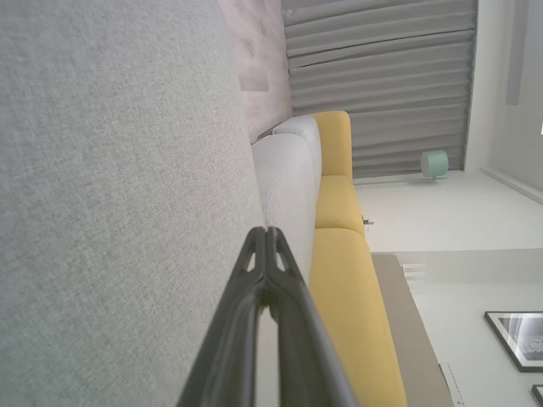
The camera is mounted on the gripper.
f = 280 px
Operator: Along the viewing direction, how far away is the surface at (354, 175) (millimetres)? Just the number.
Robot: 3741
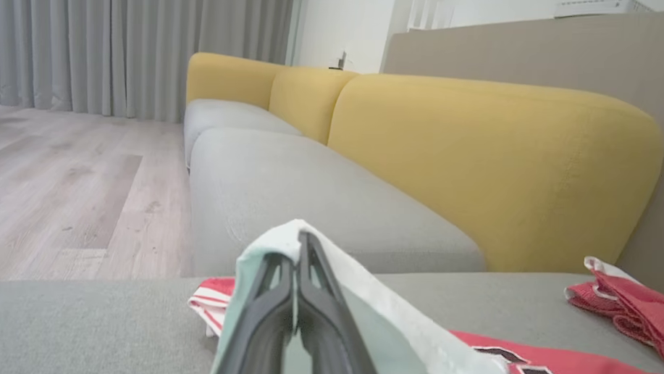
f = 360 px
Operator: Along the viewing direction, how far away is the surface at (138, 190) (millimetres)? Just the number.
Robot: 1533
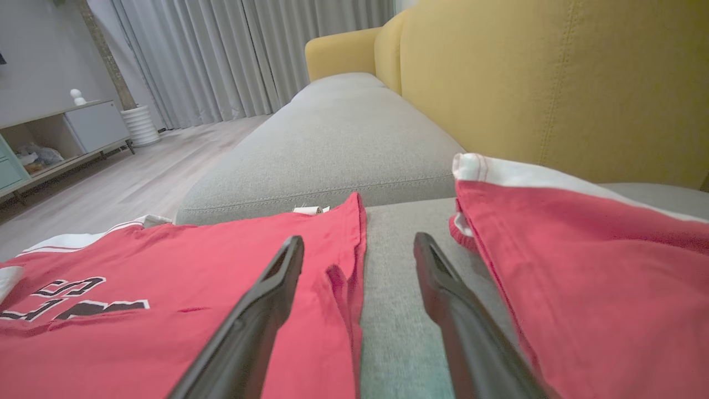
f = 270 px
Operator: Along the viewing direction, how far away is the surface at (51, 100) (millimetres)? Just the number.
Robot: 2042
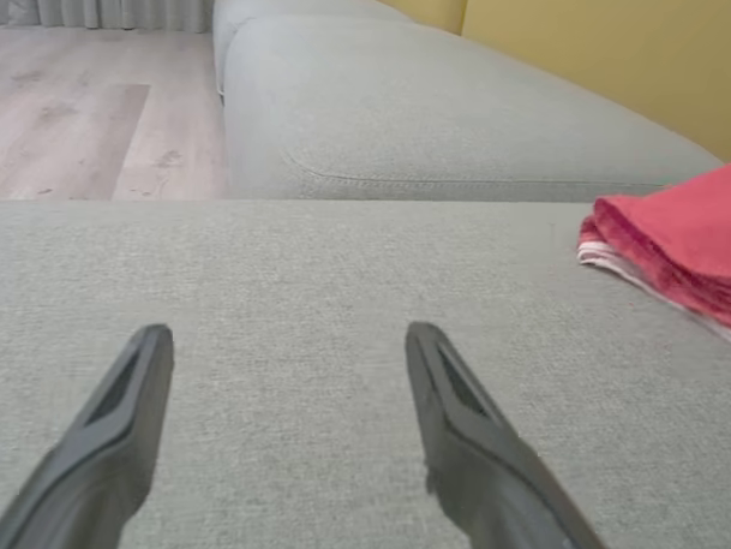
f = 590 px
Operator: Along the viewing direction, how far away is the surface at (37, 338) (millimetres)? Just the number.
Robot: 226
